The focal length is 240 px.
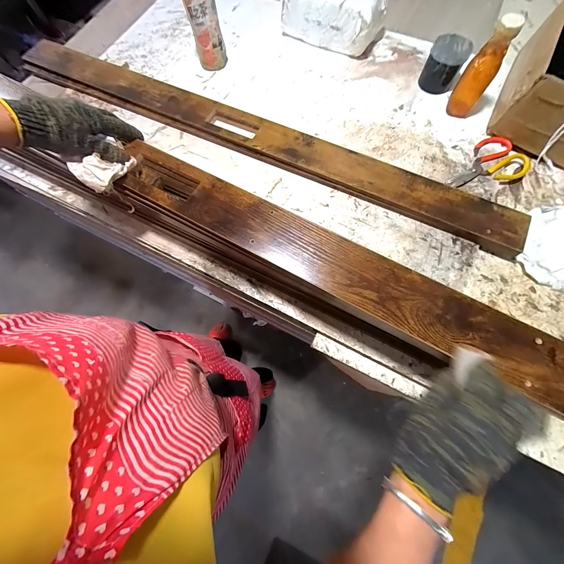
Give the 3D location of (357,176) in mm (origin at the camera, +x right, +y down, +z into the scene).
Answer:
(156, -218, 498)

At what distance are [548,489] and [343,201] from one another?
5.545ft

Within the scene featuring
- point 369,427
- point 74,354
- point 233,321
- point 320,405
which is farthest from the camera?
point 233,321

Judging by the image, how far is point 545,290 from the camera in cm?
45.7

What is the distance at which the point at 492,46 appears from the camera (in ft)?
1.493

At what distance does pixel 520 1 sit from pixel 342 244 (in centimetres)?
101.3

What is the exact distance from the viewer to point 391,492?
25.0 centimetres

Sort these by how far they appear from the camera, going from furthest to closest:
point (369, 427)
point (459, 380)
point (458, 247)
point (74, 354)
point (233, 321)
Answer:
1. point (233, 321)
2. point (369, 427)
3. point (458, 247)
4. point (459, 380)
5. point (74, 354)

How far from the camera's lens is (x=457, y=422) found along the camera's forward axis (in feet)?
0.761

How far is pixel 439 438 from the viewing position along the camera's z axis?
0.241 metres

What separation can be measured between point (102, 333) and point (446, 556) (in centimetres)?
164.0

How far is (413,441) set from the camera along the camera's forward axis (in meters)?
0.255

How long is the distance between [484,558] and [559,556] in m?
0.281

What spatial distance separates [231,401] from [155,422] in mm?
242

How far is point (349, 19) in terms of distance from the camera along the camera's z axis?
57.0 cm

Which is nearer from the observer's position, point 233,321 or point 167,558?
point 167,558

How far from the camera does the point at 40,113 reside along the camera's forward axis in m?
0.322

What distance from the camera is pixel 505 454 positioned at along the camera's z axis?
0.222 metres

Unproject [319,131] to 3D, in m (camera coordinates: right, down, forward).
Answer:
(0.090, -0.360, 0.580)

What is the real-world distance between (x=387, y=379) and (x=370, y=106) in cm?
62.5

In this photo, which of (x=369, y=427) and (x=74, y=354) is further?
(x=369, y=427)

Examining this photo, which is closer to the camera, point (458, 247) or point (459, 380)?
point (459, 380)

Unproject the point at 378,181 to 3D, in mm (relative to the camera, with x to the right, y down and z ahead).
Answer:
(198, -204, 495)
